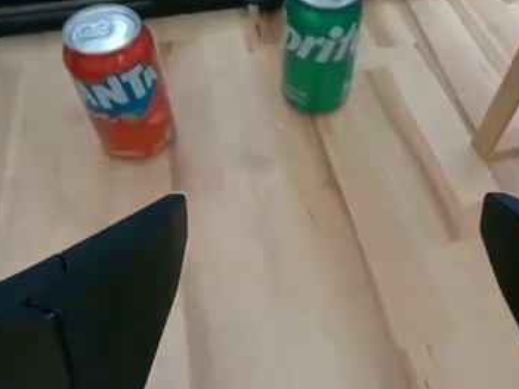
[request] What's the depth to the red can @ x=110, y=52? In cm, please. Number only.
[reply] 33
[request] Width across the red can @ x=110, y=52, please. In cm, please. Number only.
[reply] 6
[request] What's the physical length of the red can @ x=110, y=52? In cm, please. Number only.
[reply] 13
